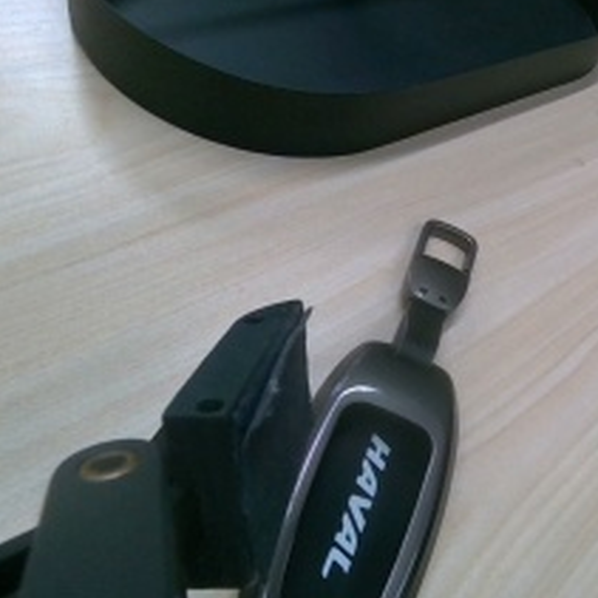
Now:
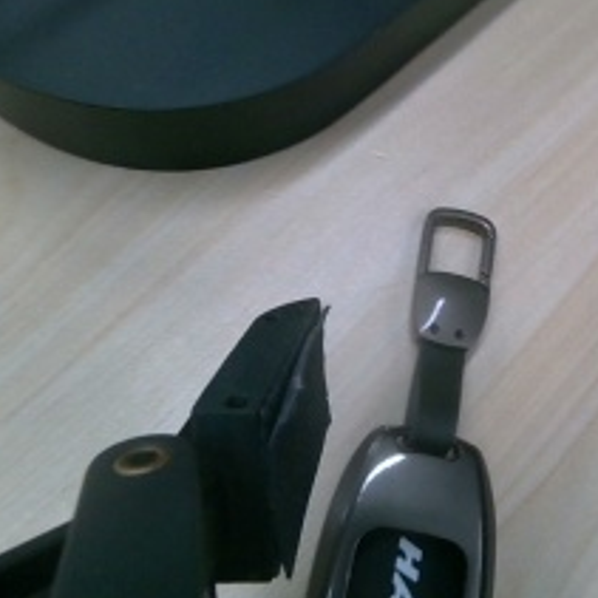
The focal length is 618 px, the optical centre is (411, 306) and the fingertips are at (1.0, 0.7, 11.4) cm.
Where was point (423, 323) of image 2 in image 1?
[415, 286]
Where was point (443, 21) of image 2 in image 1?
[454, 109]
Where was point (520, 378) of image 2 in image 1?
[484, 354]
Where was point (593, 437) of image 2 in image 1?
[541, 411]
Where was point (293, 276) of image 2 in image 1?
[311, 238]
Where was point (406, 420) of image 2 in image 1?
[394, 341]
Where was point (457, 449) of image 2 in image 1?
[432, 368]
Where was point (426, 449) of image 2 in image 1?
[407, 361]
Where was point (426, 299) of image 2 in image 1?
[419, 271]
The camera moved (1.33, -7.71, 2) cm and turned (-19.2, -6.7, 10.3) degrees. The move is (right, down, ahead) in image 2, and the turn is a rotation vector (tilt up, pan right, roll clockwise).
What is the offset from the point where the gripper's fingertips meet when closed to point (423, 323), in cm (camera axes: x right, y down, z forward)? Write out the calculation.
In image 1: (415, 286)
Lens distortion: small
With the camera's turn undone = (415, 286) rotated by (19.2, 6.7, -10.3) degrees = (467, 61)
Disparity in y = 61 - 323 = -262 px
Pixels from centre = 61 - 306 = -245 px
Depth = (focal length × move down - pixels from centre × move ahead) / disparity = (618 × (-7.71) - (-245) × 2) / (-262) = (-4764.78 - (-490)) / (-262) = -4274.78 / (-262) = 16.3 cm
Right of the camera = (x - centre x) × depth / focal length = (423 - 411) × 16.3 / 618 = 0.3 cm
Down from the camera = (y - centre y) × depth / focal length = (323 - 306) × 16.3 / 618 = 0.4 cm
Offset = (right, down, depth) - fingertips = (0.3, 0.4, 16.3) - (1.0, 0.7, 11.4) = (-0.7, -0.3, 4.9) cm
Is that point where the fingertips would close? no
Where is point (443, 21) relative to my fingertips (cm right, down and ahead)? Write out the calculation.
In image 1: (454, 109)
Lens distortion: small
With the camera's turn undone = (454, 109) rotated by (19.2, 6.7, -10.3) degrees = (478, -175)
Disparity in y = -175 - 21 = -196 px
Pixels from centre = -175 - 306 = -481 px
Depth = (focal length × move down - pixels from centre × move ahead) / disparity = (618 × (-7.71) - (-481) × 2) / (-196) = (-4764.78 - (-962)) / (-196) = -3802.78 / (-196) = 19.4 cm
Right of the camera = (x - centre x) × depth / focal length = (443 - 411) × 19.4 / 618 = 1.0 cm
Down from the camera = (y - centre y) × depth / focal length = (21 - 306) × 19.4 / 618 = -8.9 cm
Offset = (right, down, depth) - fingertips = (1.0, -8.9, 19.4) - (1.0, 0.7, 11.4) = (0.0, -9.6, 8.0) cm
Is that point where the fingertips would close? no
